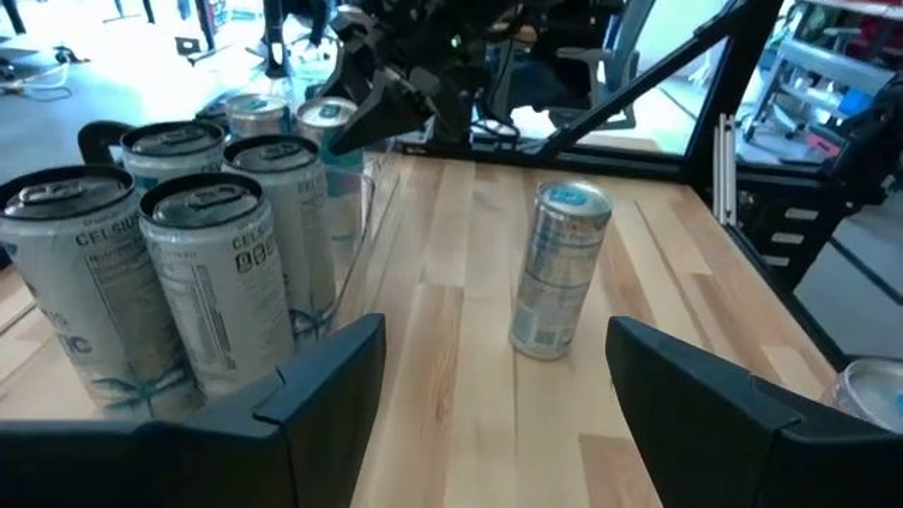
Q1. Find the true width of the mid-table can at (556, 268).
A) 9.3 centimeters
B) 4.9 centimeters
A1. B)

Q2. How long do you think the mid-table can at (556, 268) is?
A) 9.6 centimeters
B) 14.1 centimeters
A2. B)

